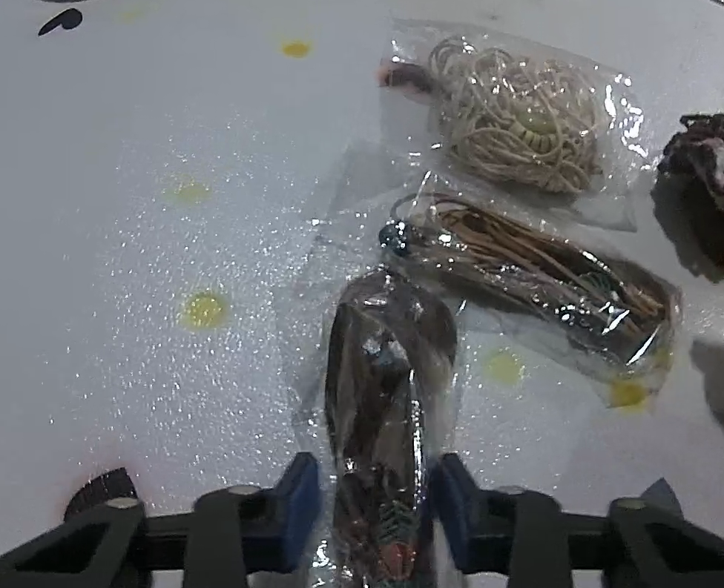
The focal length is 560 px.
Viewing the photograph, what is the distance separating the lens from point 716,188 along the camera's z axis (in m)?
0.21

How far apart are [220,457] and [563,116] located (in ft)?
0.65

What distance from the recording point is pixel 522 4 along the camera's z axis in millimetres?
329

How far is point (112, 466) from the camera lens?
0.537 ft

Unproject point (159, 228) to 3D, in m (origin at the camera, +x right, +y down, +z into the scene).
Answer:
(-0.081, -0.027, 0.210)

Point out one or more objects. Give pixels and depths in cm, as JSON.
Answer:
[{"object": "white table", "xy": [81, 242], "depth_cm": 20.4}]

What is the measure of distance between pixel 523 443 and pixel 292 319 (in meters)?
0.09

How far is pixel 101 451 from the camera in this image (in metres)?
0.17

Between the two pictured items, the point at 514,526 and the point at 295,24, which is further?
the point at 295,24

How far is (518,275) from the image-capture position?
0.20 meters

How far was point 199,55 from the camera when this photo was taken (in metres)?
0.27

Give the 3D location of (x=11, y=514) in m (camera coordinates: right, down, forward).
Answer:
(-0.121, 0.072, 0.150)

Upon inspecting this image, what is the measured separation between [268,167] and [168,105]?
2.63 inches

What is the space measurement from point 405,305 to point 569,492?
0.09 meters

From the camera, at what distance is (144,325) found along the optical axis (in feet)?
0.62

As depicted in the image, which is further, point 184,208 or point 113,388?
point 184,208

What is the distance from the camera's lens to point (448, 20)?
304 millimetres

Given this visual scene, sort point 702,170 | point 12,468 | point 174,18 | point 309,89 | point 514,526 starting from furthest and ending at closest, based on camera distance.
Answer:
1. point 174,18
2. point 309,89
3. point 702,170
4. point 12,468
5. point 514,526
